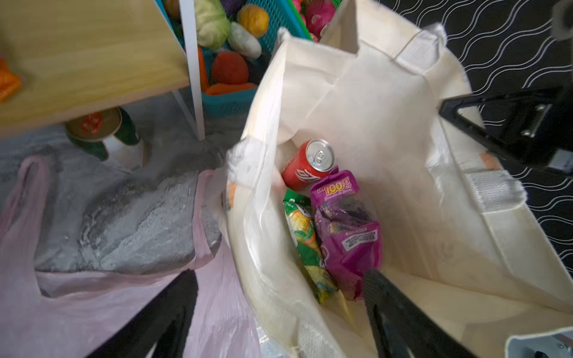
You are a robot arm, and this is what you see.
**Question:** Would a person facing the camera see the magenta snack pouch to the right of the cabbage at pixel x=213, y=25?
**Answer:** no

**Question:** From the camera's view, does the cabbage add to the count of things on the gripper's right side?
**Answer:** no

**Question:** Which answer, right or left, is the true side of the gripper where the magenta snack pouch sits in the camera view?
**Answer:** right

